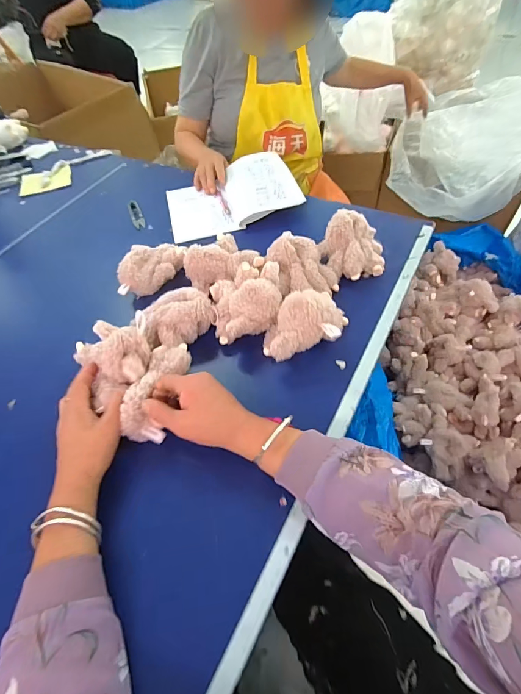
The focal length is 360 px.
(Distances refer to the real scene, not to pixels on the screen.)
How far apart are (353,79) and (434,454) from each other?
42.48 inches

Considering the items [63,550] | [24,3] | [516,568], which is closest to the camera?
[516,568]

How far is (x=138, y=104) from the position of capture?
139.4 cm

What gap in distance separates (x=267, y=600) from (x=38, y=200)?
0.965m

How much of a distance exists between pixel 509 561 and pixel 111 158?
3.590 ft

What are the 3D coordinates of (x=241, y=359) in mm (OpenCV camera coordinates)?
(-28, 19, 541)

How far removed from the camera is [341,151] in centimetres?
138.3

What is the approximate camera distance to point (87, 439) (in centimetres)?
42.0

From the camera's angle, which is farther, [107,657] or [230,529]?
[230,529]

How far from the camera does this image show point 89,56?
6.259 feet

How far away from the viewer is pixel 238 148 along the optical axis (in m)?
0.930

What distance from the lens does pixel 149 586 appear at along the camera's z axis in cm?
37.0

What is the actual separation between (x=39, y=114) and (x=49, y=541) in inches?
76.31

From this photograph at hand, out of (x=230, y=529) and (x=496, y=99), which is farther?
(x=496, y=99)

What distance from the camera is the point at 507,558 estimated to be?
0.263 metres

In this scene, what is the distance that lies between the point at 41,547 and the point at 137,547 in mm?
92

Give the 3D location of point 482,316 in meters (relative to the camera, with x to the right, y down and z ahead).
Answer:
(0.618, -0.086, 1.015)

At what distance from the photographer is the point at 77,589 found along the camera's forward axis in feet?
1.165

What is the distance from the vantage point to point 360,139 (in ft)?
4.282

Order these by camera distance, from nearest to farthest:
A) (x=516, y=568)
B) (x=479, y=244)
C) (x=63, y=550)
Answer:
(x=516, y=568) → (x=63, y=550) → (x=479, y=244)

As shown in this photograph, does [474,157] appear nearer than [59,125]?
Yes

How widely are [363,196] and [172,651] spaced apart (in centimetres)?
153.4

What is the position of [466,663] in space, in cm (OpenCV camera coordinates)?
(14.8, 22.7, 26.2)
